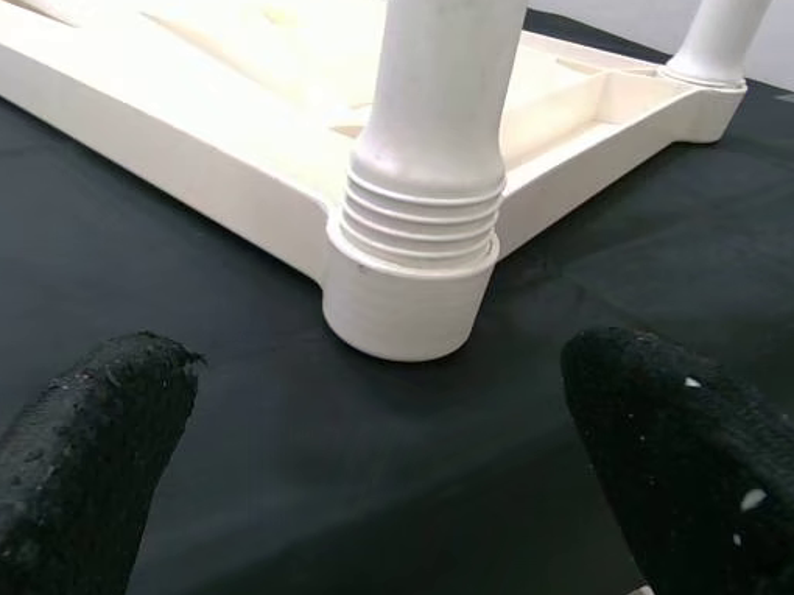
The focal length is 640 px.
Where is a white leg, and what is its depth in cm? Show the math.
Location: (413, 240)
Edge pixels: (365, 129), (499, 148)
Apparent span = √((499 − 365)² + (148 − 129)²) = 135 px
Real span ≈ 4.1 cm
Distance = focal length × real span / apparent span = 640 × 4.1 / 135 = 19.4 cm
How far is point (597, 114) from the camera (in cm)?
43.6
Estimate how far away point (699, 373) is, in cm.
7.8
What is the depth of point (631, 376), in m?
0.09
